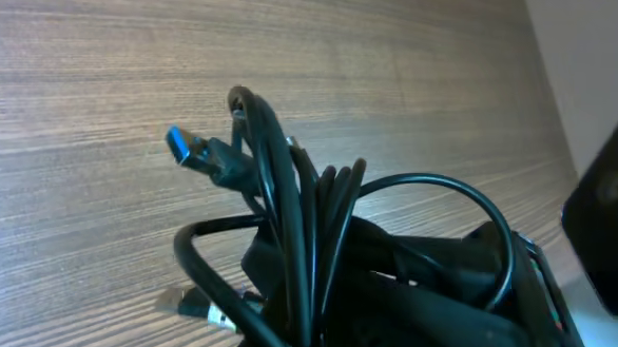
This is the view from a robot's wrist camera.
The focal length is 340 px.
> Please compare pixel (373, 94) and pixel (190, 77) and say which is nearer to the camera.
pixel (190, 77)
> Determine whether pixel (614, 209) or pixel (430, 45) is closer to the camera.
pixel (614, 209)
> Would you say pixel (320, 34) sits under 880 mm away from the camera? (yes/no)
yes
